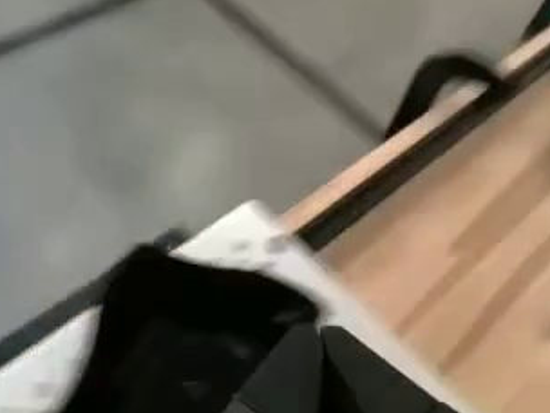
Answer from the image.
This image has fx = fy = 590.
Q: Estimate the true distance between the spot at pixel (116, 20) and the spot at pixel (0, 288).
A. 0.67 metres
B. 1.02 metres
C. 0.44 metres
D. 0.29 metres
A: B
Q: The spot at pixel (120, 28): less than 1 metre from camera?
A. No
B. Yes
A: A
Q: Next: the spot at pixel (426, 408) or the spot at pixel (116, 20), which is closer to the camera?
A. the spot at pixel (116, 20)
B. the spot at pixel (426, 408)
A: B
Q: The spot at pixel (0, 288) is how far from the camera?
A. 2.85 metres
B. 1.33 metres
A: B
